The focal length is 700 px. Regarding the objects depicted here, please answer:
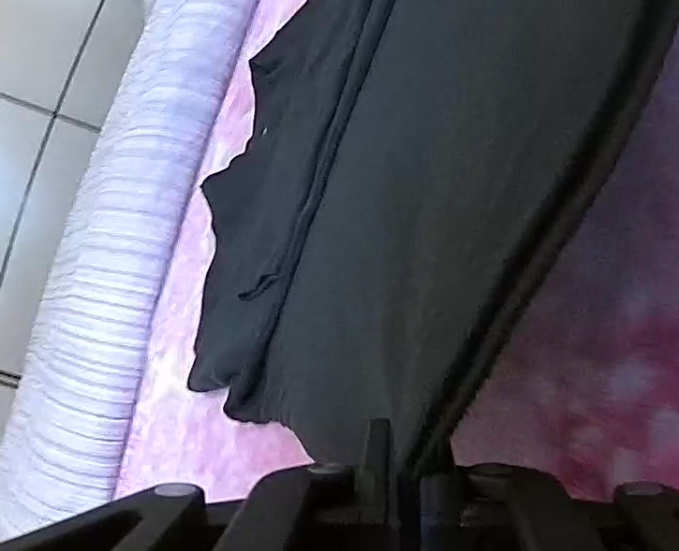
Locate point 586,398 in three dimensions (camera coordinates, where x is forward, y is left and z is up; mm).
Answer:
(210, -78, -39)

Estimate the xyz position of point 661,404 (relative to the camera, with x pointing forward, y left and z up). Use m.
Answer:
(0.182, -0.091, -0.037)

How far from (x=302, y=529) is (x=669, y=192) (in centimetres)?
16.7

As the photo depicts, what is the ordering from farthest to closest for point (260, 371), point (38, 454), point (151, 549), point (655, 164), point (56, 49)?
1. point (56, 49)
2. point (38, 454)
3. point (260, 371)
4. point (655, 164)
5. point (151, 549)

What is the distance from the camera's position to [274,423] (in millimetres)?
419

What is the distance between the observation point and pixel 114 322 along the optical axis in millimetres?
882

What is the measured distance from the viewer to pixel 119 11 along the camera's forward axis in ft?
8.035

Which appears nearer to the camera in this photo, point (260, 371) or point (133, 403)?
point (260, 371)

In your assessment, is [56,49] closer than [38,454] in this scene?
No

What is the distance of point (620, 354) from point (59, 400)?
32.30 inches

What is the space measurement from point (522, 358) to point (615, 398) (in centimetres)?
5.0

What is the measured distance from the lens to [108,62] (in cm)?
243.0

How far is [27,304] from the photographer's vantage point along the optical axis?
229.5 cm

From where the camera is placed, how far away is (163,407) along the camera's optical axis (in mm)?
715

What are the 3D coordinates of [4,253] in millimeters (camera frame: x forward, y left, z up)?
(2266, 1184, 82)

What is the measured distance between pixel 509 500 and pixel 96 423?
2.772 feet

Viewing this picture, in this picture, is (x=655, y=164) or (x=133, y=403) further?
(x=133, y=403)

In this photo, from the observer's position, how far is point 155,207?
91.6 centimetres

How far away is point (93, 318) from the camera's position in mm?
884

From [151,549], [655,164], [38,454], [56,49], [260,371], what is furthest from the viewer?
[56,49]

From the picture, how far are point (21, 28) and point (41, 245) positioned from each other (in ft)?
2.659

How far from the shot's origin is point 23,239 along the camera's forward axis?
2.298 metres

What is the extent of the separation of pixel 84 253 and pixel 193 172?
0.187 metres
